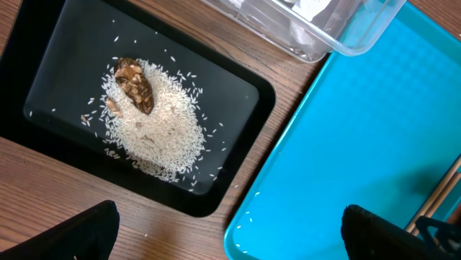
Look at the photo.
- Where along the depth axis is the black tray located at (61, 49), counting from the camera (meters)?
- Close to 0.264 meters.
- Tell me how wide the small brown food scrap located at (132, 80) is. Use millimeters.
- Around 27 millimeters, I'd say.
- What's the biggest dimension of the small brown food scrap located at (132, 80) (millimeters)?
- 65 millimeters.
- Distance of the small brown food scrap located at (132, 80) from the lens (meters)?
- That's 0.259 meters.
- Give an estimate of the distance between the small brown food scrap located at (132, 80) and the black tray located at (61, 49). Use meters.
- That's roughly 0.091 meters.
